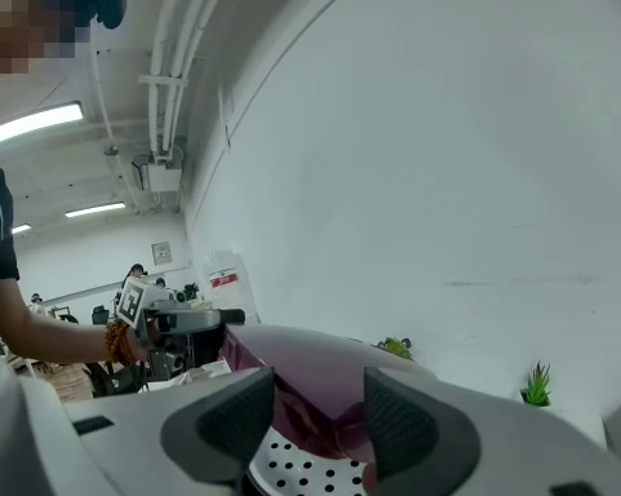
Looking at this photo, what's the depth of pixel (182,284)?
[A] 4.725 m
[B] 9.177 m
[A]
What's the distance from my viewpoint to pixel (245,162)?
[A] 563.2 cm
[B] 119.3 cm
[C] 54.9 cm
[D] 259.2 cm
[B]
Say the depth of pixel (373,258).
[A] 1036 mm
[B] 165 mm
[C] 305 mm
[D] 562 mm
[D]
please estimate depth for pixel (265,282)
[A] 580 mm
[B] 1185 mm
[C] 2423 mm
[B]
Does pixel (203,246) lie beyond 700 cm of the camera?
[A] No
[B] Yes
[A]
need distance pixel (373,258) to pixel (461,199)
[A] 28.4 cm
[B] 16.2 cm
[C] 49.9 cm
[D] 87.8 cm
[A]
